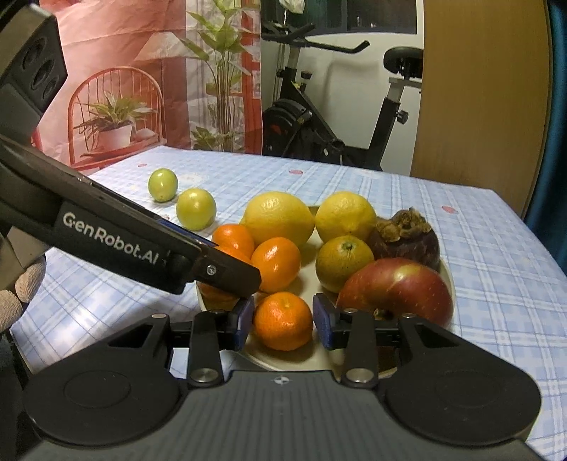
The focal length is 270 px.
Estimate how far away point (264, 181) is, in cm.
40.9
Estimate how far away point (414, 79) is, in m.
0.73
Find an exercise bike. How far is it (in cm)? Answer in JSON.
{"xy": [296, 130], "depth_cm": 117.3}
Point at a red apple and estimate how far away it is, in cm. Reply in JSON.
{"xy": [396, 285], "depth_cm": 12.7}
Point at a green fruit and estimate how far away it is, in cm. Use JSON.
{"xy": [162, 183], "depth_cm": 33.1}
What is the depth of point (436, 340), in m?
0.07
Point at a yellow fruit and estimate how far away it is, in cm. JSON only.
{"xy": [345, 213], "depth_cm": 21.0}
